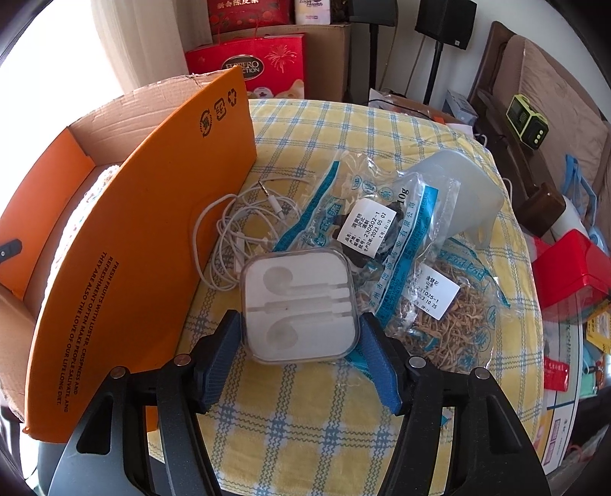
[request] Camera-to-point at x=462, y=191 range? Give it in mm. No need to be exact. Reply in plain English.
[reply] The estimated depth of the point at x=462, y=191 from the camera is 118 millimetres.
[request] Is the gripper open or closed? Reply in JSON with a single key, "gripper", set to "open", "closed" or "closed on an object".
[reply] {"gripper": "closed on an object"}
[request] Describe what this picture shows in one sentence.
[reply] A black two-fingered gripper holds a clear and white plastic case over a table with a yellow and blue checked cloth, where an orange cardboard box, a coiled white cable and labelled plastic bags of dried food are lying.
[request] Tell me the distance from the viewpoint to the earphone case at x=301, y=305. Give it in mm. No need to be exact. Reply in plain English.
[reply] The camera is separated from the earphone case at x=301, y=305 by 117 millimetres.
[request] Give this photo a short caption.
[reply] Gripper holding a clear earphone case
